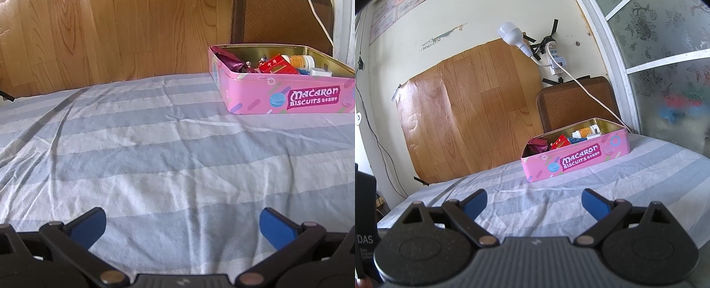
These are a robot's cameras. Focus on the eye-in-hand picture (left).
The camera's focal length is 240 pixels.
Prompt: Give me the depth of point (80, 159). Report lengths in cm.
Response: 30.3 centimetres

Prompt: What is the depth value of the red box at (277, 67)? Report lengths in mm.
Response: 417 millimetres

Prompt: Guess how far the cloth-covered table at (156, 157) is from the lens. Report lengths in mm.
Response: 294 millimetres

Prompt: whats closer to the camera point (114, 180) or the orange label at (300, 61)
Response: point (114, 180)

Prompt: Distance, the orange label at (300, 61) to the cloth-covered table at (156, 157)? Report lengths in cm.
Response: 47.9 centimetres

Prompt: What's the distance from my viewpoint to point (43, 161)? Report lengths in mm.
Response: 307 millimetres

